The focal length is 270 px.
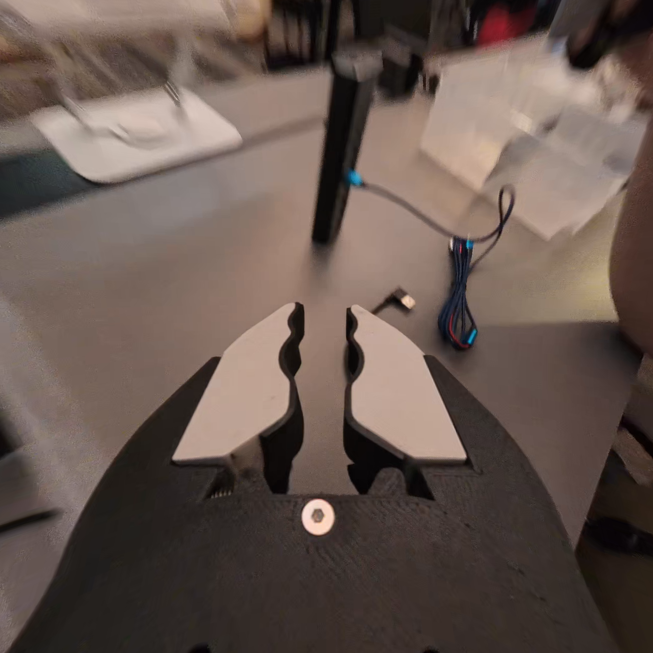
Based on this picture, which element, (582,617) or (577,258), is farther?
(577,258)

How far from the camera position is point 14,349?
0.226m

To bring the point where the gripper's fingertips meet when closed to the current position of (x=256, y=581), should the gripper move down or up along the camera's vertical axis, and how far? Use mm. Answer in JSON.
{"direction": "down", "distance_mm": 49}

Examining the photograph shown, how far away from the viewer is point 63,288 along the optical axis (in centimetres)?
26.0

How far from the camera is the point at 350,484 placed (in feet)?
0.708

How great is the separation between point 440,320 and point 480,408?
0.787 feet

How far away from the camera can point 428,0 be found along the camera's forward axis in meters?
0.899

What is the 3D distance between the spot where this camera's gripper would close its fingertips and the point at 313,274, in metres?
0.181

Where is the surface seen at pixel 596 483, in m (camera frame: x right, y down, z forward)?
(0.242, 0.141, 0.246)

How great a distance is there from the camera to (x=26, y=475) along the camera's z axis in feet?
0.614

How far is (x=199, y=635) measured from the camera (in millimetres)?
38

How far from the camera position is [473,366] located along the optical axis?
0.288 meters

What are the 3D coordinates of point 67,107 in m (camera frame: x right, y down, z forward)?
(-0.322, -0.272, 0.340)

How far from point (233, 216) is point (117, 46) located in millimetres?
2948

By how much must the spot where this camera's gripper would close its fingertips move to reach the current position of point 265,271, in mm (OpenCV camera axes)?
(-68, -53, 164)

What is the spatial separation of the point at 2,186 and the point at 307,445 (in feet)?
1.443

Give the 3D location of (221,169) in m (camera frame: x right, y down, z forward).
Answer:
(-0.147, -0.219, 0.384)

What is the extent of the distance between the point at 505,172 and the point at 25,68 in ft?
9.390

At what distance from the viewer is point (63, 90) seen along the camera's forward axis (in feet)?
1.039

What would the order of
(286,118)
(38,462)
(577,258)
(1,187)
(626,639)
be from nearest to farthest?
(38,462) < (626,639) < (1,187) < (577,258) < (286,118)

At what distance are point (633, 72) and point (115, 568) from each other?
1.246 feet

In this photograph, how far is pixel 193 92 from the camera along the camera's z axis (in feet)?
1.547

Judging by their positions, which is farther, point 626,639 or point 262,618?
point 626,639

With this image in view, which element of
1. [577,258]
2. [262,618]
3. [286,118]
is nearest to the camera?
[262,618]

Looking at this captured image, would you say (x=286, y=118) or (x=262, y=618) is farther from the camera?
(x=286, y=118)

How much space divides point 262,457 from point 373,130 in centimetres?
59.9

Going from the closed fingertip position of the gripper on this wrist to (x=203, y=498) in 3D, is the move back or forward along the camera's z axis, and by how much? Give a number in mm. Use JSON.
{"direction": "back", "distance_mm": 88}
